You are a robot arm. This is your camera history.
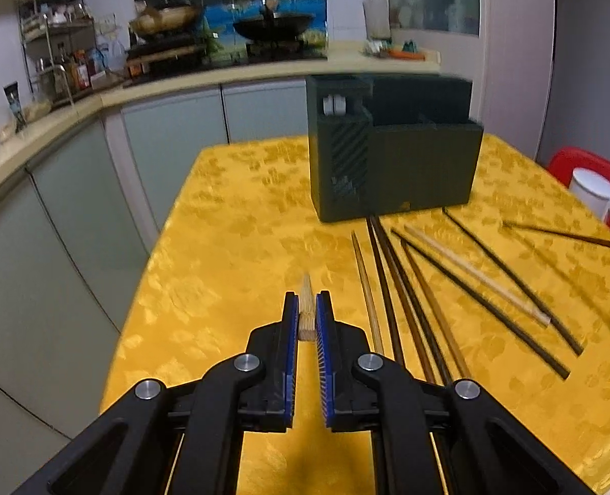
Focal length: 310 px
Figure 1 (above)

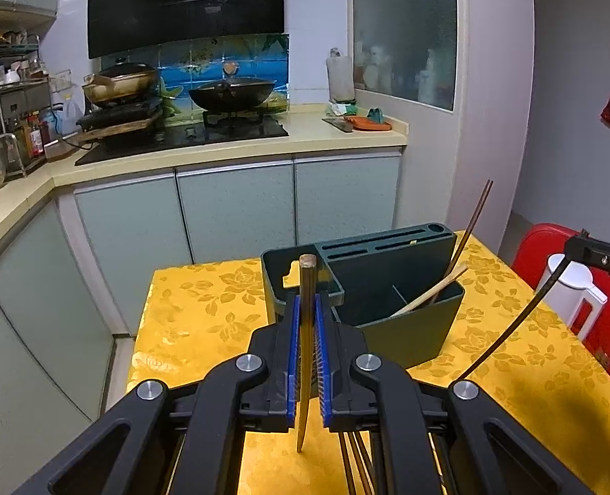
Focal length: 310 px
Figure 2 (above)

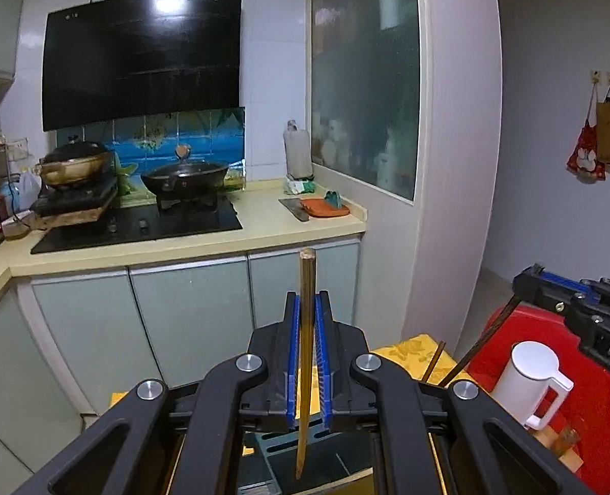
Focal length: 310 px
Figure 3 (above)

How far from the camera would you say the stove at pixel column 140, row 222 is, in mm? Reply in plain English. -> Looks like 976 millimeters.
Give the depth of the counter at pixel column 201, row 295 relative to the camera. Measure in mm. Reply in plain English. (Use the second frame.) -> Maybe 484 millimeters.
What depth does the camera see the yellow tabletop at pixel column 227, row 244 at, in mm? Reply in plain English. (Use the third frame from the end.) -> About 345 millimeters from the camera.
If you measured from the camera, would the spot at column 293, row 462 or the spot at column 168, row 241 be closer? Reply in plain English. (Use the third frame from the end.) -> It's the spot at column 293, row 462.
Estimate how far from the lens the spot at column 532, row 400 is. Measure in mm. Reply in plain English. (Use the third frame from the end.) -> Around 174 millimeters.
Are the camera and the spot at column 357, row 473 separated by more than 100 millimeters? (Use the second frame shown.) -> Yep.
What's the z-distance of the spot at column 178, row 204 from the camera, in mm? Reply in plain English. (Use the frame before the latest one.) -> About 915 millimeters from the camera.
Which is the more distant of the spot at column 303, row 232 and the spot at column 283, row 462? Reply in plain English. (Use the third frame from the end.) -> My answer is the spot at column 303, row 232.
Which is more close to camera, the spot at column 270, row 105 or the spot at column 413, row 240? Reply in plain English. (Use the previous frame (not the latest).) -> The spot at column 413, row 240 is nearer the lens.
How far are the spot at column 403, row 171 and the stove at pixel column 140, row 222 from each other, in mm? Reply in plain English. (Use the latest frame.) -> 860 millimeters
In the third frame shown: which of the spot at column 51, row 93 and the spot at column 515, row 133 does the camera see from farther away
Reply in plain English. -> Probably the spot at column 515, row 133.
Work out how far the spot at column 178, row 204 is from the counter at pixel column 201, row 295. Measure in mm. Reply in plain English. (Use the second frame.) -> Estimated: 529 millimeters.
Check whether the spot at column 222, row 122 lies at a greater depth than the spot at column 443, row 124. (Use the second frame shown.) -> Yep.
